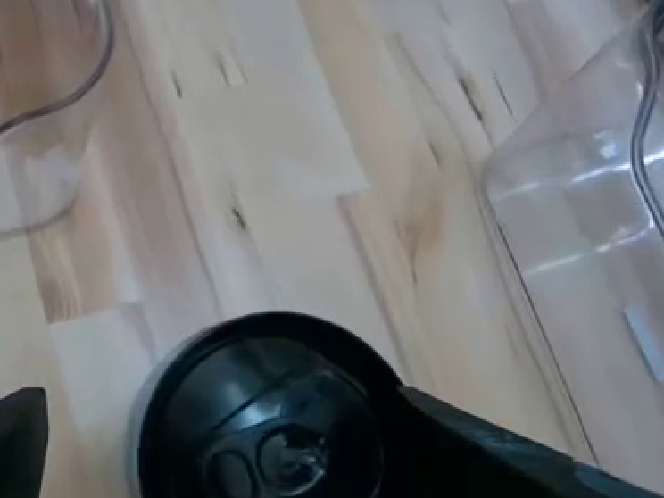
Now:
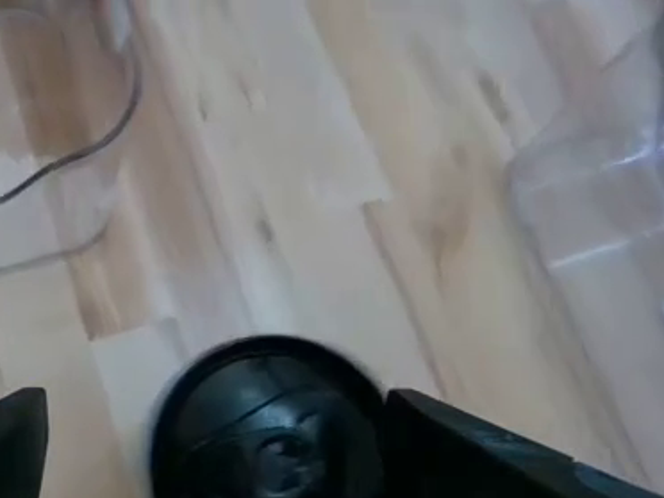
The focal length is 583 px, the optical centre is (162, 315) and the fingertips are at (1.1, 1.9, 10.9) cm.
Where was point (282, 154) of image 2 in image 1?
[259, 138]
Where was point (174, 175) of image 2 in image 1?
[145, 151]
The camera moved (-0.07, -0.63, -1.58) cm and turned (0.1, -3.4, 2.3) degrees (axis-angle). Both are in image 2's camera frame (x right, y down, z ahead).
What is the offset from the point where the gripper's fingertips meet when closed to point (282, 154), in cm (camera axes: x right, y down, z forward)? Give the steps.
Match in image 1: (259, 138)
Lens distortion: small
Without the rotation = (259, 138) rotated by (-0.1, 3.4, -2.3) degrees = (288, 133)
Parallax in y = 133 − 154 = -21 px
Pixels from centre = 133 − 315 = -182 px
Depth = (focal length × move down − pixels from centre × move ahead) ÷ parallax = (583 × (-0.63) − (-182) × (-1.58)) ÷ (-21) = (-367.29 − 287.56) ÷ (-21) = -654.85 ÷ (-21) = 31.2 cm
Right of the camera = (x − centre x) × depth ÷ focal length = (282 − 162) × 31.2 ÷ 583 = 6.4 cm
Down from the camera = (y − centre y) × depth ÷ focal length = (154 − 315) × 31.2 ÷ 583 = -8.6 cm
From the fingertips = (right, down, depth) − fingertips = (6.4, -8.6, 31.2) − (1.1, 1.9, 10.9) = (5.3, -10.5, 20.3) cm
Would closing now pinch that exact spot? no
